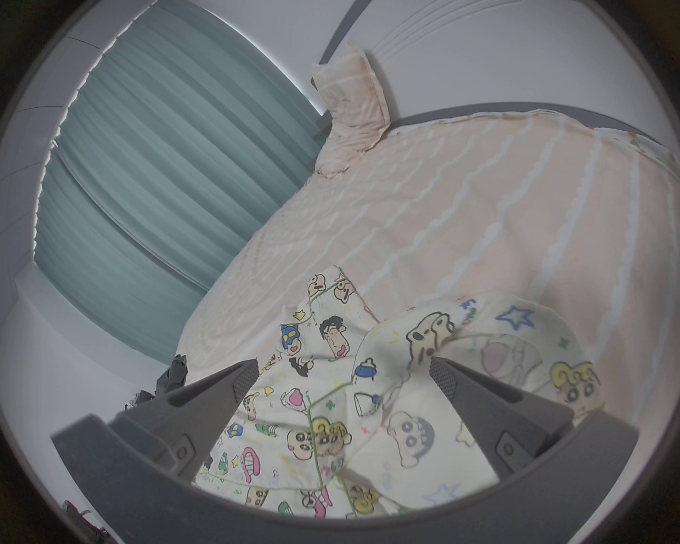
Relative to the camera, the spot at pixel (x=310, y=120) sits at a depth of 113.1 centimetres.
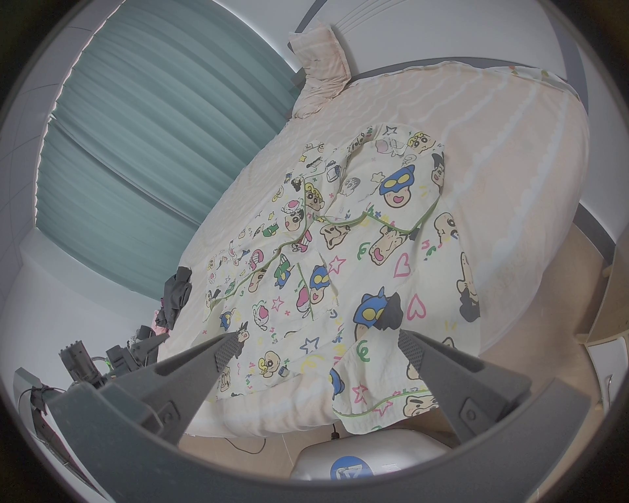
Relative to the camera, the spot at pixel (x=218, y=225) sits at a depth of 76.6 centimetres.
